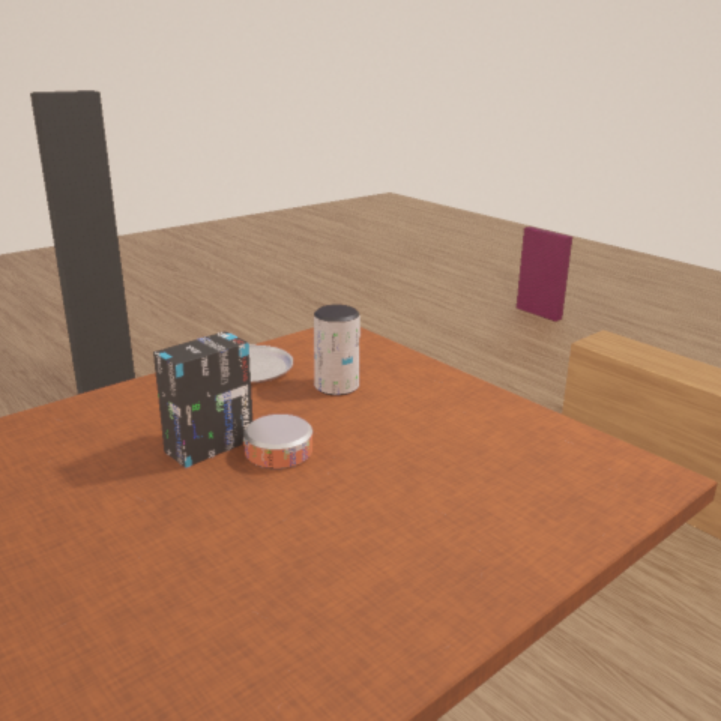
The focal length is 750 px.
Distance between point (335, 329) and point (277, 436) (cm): 20.3 cm
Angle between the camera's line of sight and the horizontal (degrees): 24 degrees
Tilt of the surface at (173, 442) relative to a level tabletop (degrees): 90 degrees
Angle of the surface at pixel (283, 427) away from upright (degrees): 90 degrees
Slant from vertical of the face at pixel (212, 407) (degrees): 0 degrees
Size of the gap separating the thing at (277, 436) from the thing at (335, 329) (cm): 12.8 cm
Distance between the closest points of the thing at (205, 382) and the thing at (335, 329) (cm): 15.2 cm
